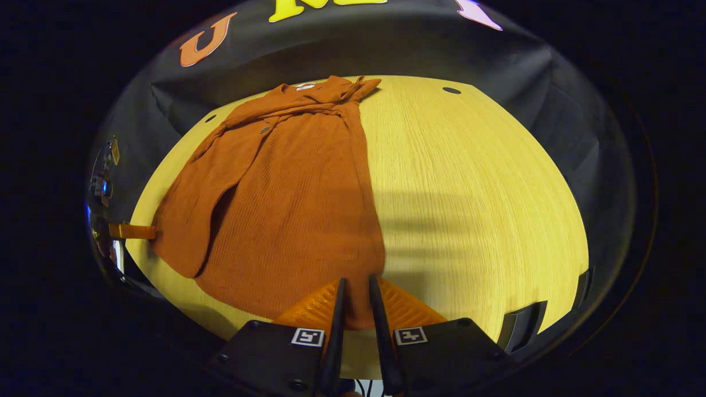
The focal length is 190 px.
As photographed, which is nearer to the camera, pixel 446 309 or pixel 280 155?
pixel 446 309

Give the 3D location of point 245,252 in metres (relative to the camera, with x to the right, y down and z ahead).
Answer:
(-0.108, 0.060, 0.152)

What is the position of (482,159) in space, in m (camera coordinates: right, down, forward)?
(0.179, -0.063, 0.202)

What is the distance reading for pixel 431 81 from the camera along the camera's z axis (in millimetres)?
427

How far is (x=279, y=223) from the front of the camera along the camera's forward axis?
170 millimetres

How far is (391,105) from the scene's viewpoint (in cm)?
30.8

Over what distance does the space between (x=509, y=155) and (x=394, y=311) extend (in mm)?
300

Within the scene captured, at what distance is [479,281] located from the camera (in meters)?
0.117

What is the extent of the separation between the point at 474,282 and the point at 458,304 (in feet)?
0.087

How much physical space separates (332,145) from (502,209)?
0.749ft

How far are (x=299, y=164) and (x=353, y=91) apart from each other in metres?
0.234

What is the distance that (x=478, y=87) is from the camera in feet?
1.399

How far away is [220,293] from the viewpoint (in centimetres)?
12.7

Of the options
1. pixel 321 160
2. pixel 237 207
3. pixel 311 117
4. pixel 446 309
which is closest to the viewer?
pixel 446 309

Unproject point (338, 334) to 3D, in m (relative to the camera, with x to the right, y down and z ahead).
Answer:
(-0.008, 0.076, 0.067)

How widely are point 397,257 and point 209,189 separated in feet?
0.798

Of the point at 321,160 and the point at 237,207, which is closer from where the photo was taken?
the point at 237,207

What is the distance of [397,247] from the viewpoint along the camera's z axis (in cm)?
15.0

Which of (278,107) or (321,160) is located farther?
(278,107)

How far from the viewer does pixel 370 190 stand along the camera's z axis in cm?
18.7

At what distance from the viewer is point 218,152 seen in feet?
0.852

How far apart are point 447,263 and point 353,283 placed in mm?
84

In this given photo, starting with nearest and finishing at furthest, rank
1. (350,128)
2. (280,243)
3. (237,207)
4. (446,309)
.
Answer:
(446,309) → (280,243) → (237,207) → (350,128)
